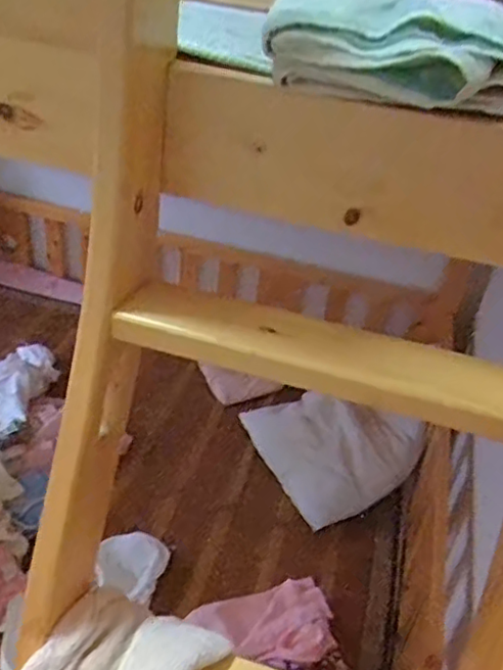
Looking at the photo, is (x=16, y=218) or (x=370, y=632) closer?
(x=370, y=632)

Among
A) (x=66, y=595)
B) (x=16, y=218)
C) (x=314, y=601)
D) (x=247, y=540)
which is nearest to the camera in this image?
(x=66, y=595)

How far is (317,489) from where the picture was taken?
4.810 feet

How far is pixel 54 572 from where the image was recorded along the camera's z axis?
1.616ft

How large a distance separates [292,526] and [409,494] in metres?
0.290

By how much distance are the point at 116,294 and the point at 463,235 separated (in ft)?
0.910

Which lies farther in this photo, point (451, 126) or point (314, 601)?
point (314, 601)

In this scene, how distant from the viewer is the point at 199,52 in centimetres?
47.9

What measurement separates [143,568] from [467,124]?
1.069 metres

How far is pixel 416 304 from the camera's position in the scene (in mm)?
498

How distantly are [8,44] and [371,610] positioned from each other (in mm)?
1258

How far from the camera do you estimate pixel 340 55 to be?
42.1 cm

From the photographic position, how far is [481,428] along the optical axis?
1.413ft

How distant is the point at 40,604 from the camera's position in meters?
0.490

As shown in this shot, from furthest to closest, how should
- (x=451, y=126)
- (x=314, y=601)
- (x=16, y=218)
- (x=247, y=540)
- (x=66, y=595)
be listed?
(x=16, y=218)
(x=247, y=540)
(x=314, y=601)
(x=66, y=595)
(x=451, y=126)

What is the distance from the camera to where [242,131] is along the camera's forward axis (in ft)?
1.553

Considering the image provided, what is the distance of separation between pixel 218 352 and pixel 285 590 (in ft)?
3.129

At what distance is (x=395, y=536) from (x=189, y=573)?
49.3 centimetres

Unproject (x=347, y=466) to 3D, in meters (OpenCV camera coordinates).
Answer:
(0.214, 0.295, 1.436)

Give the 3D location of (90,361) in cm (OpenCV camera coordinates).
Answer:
(-12.0, 2.0, 47.7)

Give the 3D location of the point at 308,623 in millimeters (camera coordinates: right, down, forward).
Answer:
(104, 529, 1163)

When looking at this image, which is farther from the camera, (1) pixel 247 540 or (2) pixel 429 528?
(1) pixel 247 540

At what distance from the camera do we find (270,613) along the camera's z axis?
1228 mm
